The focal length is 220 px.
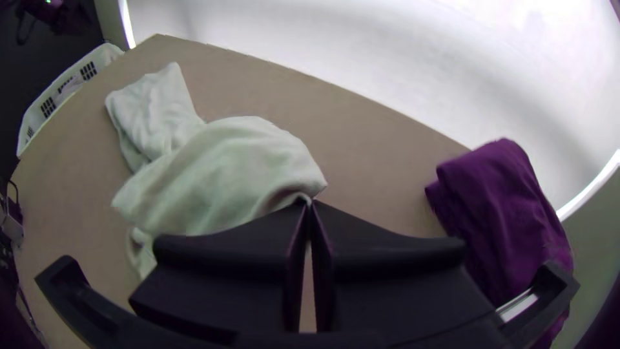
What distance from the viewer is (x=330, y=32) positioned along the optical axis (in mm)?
394

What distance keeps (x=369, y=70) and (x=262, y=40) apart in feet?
0.846

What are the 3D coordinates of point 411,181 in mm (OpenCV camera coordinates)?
(136, 45, 276)

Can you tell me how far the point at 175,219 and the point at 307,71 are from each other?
16.34 inches

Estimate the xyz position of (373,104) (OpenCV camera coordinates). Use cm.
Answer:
(10.9, -7.6, 37.1)

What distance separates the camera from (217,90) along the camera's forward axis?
359 mm

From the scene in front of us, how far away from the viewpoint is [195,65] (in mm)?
411

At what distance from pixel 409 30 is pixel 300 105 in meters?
0.236

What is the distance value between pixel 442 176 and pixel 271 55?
444mm

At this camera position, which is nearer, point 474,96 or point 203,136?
point 203,136

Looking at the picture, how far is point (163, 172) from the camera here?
0.542 ft

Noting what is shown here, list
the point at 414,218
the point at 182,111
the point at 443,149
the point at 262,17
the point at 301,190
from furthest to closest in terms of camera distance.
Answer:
the point at 262,17 > the point at 443,149 > the point at 182,111 > the point at 414,218 > the point at 301,190

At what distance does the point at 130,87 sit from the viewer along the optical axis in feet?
1.069

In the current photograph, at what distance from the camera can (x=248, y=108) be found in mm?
335

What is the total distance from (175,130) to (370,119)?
0.952ft

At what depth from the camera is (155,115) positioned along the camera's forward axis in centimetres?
27.2

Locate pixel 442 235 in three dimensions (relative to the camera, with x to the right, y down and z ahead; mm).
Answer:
(164, 109, 227)

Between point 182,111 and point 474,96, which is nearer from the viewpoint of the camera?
point 182,111

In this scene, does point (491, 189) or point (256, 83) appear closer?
point (491, 189)

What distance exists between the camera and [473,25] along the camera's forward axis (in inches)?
9.92

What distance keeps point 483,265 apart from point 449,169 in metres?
0.128

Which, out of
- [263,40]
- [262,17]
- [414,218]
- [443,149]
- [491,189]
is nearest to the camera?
[491,189]

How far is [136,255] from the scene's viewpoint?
0.522 ft
